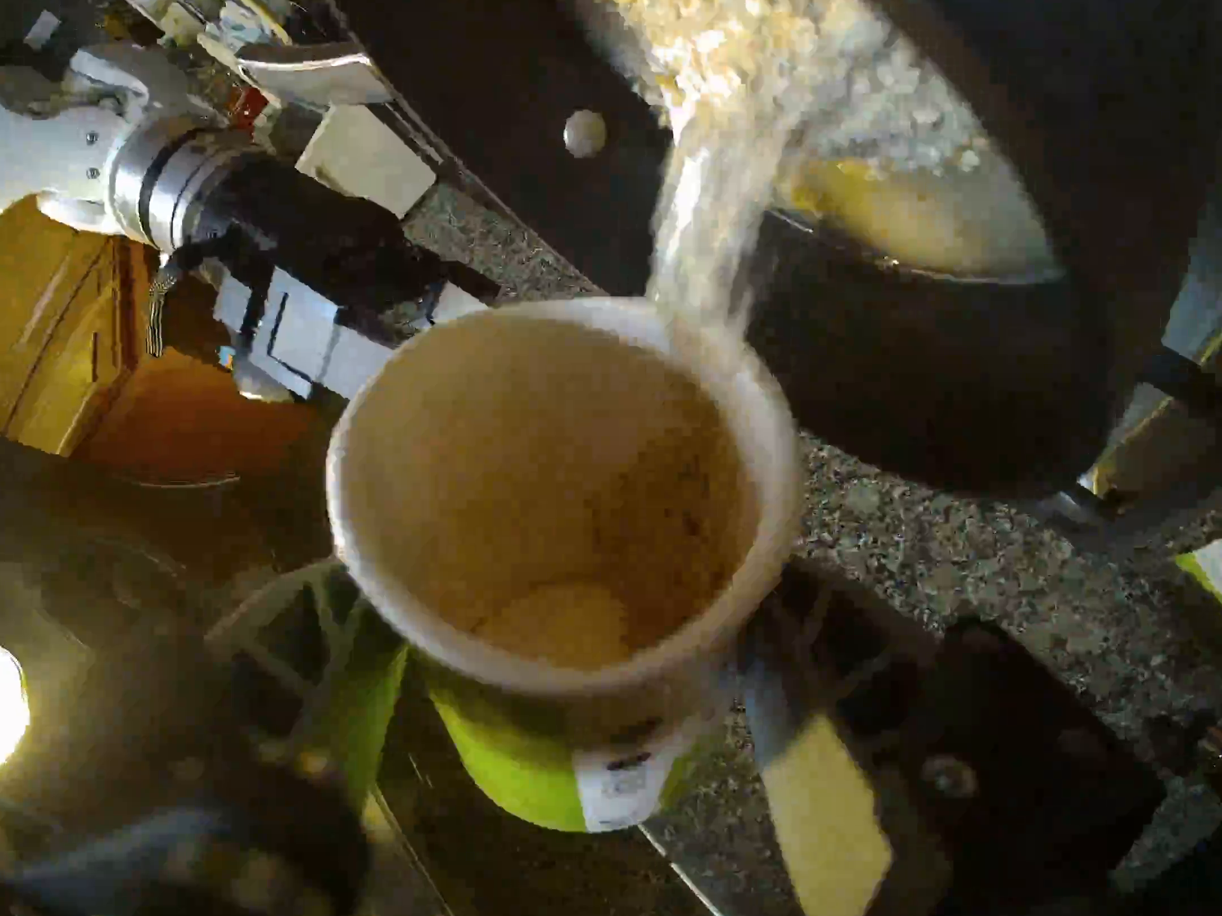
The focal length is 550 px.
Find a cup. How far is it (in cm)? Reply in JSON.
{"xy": [566, 482], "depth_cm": 13.7}
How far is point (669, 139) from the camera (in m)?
0.163
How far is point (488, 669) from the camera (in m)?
0.068
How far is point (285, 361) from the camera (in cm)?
19.2
